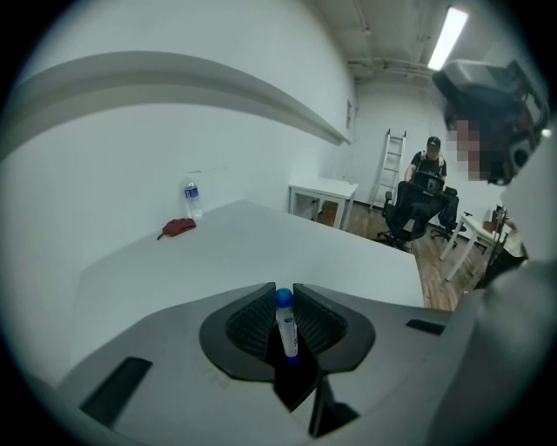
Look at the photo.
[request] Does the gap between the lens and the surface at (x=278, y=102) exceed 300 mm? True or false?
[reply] True.
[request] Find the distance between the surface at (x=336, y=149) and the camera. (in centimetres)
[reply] 191.0 cm.
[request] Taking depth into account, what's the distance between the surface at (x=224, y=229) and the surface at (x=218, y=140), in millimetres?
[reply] 439 mm.
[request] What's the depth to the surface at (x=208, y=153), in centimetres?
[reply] 53.5 cm.
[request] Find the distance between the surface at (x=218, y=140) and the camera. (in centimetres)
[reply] 54.8 cm.
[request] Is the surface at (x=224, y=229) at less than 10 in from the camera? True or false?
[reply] False.
